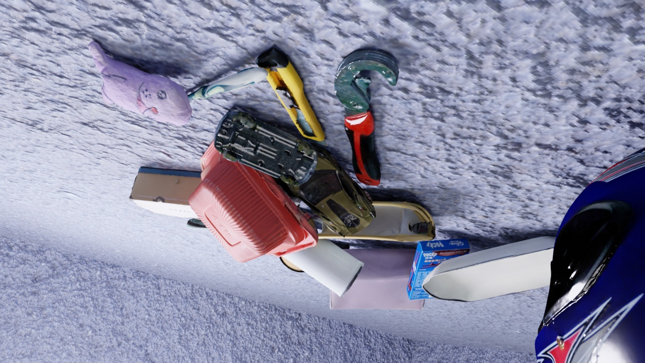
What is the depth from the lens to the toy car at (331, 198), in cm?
59.6
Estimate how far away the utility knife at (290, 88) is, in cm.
46.7
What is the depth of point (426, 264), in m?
0.82
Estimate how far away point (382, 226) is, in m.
0.70
